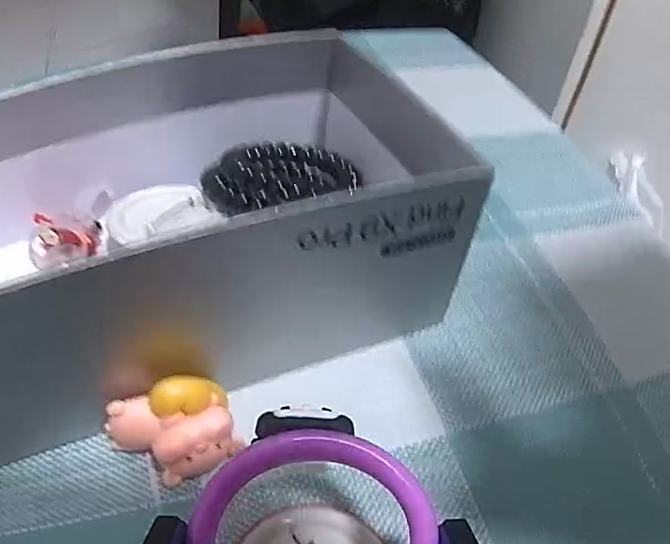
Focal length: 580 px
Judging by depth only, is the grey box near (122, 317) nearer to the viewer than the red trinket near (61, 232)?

Yes.

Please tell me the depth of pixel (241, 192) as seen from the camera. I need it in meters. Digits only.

0.193

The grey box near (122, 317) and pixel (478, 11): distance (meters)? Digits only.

0.519

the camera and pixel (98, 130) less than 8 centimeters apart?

No.

